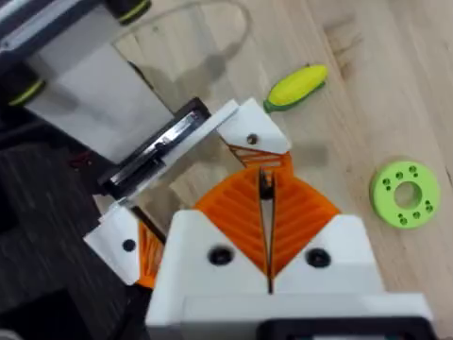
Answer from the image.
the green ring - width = 9 centimetres
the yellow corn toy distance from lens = 42 centimetres
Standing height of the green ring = 2 centimetres
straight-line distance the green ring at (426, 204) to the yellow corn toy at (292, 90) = 23 centimetres
